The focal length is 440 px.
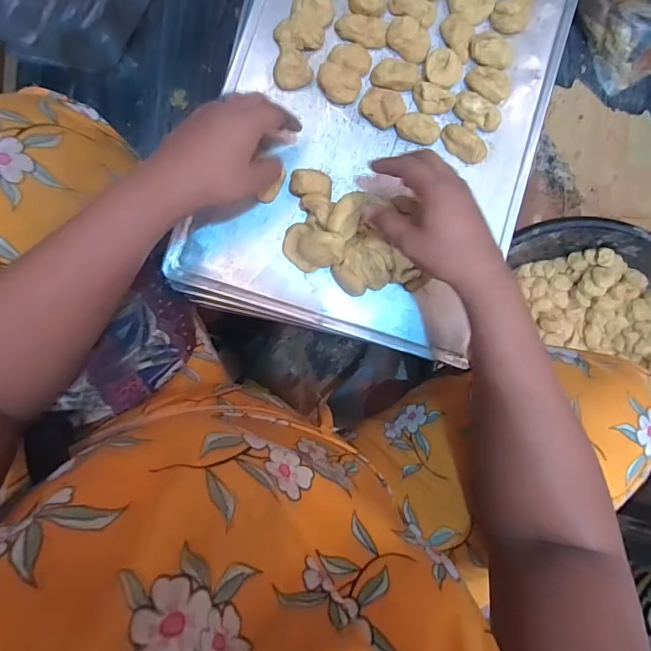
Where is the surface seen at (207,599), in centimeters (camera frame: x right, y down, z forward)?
(-4.5, 10.7, 20.3)

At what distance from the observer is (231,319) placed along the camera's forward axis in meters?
0.80

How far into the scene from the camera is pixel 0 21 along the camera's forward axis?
1.577ft

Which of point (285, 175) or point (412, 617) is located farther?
point (285, 175)

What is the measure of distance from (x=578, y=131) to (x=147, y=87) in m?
0.83

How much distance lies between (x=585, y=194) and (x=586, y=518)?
0.72 meters

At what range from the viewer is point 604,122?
0.78 meters

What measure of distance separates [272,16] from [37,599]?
0.47 m

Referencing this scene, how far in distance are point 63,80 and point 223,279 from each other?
0.60m

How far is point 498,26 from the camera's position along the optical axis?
0.41 meters

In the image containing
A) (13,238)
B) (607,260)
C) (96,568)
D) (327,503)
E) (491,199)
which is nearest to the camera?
(96,568)

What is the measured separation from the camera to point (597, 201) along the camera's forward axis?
0.81 metres

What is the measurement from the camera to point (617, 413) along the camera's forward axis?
371 mm

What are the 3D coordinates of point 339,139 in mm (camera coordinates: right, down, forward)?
(16, -194, 424)

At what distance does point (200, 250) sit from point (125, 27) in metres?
0.54

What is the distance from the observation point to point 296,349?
0.83m

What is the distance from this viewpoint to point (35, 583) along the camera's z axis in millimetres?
179

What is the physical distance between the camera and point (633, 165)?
2.644ft

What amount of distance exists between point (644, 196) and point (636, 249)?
23.1cm

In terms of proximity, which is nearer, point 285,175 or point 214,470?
point 214,470

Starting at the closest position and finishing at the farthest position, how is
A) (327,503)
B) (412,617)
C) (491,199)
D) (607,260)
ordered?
1. (412,617)
2. (327,503)
3. (491,199)
4. (607,260)

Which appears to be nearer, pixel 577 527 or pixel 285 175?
pixel 577 527

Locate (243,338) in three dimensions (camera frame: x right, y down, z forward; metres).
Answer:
(-0.140, 0.014, 0.810)
